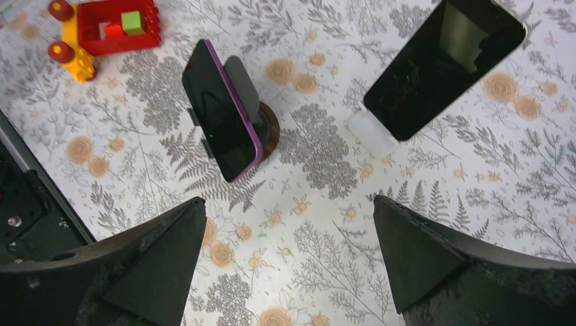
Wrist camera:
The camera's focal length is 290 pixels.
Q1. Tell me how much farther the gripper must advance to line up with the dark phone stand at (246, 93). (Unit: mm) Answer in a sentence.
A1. Depth-wise, along the approach, the dark phone stand at (246, 93) lies in front of the fingers by 151 millimetres.

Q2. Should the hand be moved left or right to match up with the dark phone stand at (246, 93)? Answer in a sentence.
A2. With the gripper as reference, the dark phone stand at (246, 93) sits to the left.

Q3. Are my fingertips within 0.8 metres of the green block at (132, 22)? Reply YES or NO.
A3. YES

